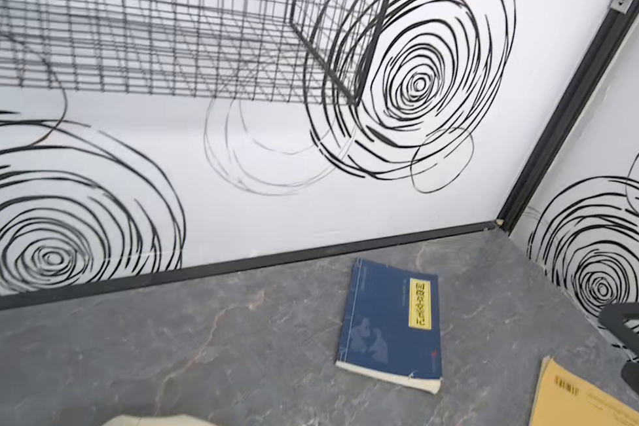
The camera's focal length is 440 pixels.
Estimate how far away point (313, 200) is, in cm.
65.5
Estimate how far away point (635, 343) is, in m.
0.296
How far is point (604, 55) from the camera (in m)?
0.689
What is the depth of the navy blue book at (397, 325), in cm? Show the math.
Actual size ≈ 12.8 cm
Edges: (344, 316), (439, 333)
Size in the image = √((439 - 344)² + (333 - 316)²) = 97 px
Depth = focal length · actual size / size in the image = 440 · 12.8 / 97 = 58.1 cm
